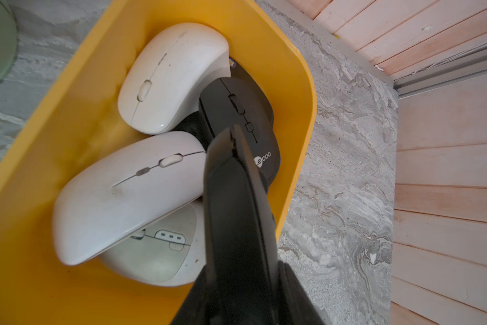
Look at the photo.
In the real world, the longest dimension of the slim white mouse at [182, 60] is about 0.102 m.
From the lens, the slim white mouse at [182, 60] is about 0.142 m away.
